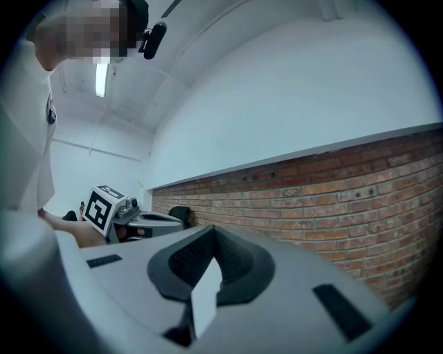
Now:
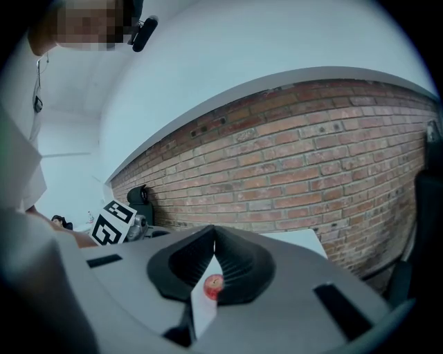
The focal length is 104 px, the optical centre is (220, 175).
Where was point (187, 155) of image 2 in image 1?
[235, 196]
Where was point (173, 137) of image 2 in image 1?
[224, 176]
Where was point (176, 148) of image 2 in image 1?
[226, 187]
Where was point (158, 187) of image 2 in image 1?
[200, 213]
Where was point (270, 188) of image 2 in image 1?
[304, 242]
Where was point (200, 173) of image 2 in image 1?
[244, 214]
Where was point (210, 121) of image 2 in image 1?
[262, 172]
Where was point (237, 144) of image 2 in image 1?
[283, 198]
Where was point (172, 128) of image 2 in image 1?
[227, 171]
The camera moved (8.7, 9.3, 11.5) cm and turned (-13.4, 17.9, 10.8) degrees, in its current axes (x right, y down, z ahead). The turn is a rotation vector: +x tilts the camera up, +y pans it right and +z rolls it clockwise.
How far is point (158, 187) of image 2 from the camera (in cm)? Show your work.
Same point in image 1: (200, 213)
Lens distortion: too large to triangulate
Depth by eye ≈ 77.0 cm
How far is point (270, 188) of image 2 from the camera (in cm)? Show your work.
Same point in image 1: (304, 242)
Lens distortion: too large to triangulate
Depth by eye ≈ 44.9 cm
